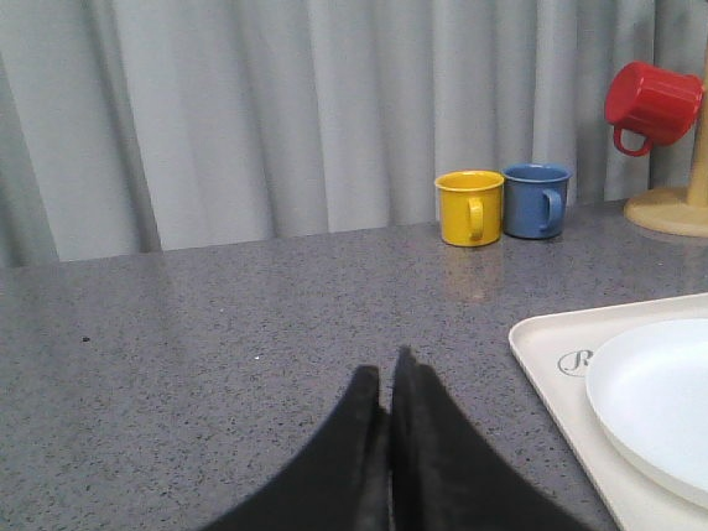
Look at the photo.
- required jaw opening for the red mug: 92 mm
